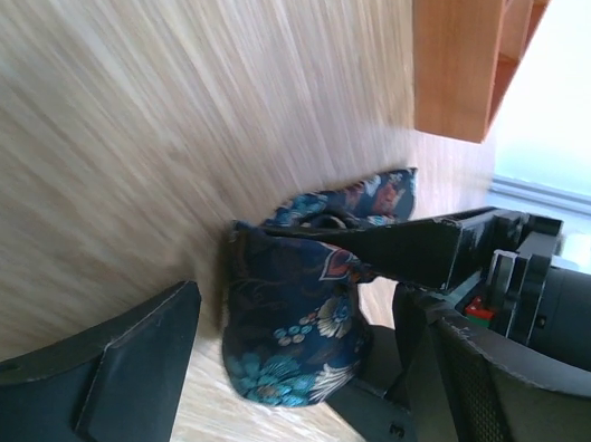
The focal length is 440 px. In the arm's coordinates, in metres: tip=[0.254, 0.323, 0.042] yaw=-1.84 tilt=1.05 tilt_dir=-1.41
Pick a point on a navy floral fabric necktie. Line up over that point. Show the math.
Navy floral fabric necktie: pixel (295, 337)
Spot straight below the gripper: (290, 290)
Gap right in the image ≈ -0.014 m
Gap up in the image ≈ -0.006 m
Image right, in the arm's axes = (cos(yaw), sin(yaw)) = (cos(-1.84), sin(-1.84)) = (-0.266, -0.964)
Image up, in the arm's axes = (-sin(yaw), cos(yaw)) = (0.964, -0.266)
Move = gap right · image right + gap up · image up = -0.014 · (-0.266, -0.964) + (-0.006) · (0.964, -0.266) = (-0.002, 0.015) m
New position = tip + move = (0.254, 0.323) + (-0.002, 0.015) = (0.252, 0.338) m
Distance to move = √((-0.002)² + 0.015²) = 0.015 m
Lined up to begin with (within 0.02 m)? 0.015 < 0.02, so yes
